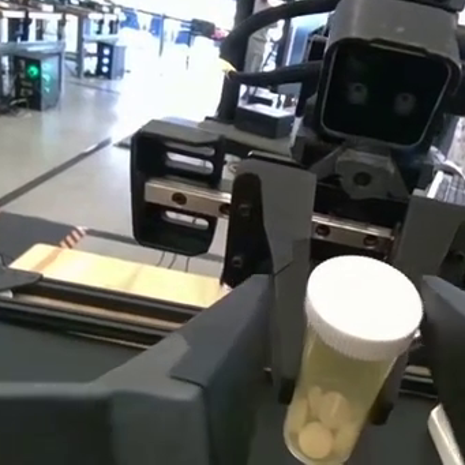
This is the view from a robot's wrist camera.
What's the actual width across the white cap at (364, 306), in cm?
2.6

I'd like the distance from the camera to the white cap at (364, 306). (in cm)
9.9

